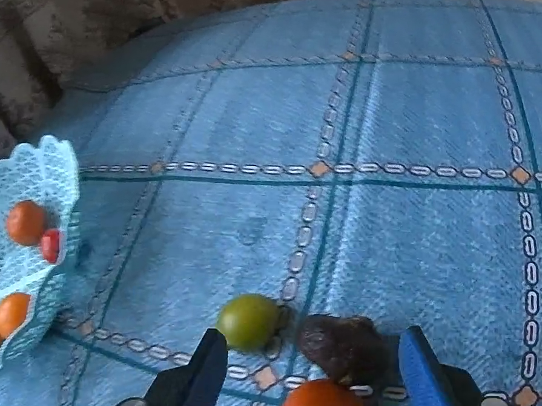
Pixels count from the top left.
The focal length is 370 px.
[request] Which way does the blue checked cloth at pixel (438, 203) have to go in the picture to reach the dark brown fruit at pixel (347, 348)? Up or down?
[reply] down
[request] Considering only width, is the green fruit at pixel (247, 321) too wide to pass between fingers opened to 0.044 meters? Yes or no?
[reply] No.
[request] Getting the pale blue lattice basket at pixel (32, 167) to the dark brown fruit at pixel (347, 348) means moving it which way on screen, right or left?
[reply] right
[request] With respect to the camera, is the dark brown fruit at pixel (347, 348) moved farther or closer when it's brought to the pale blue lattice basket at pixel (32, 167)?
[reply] farther
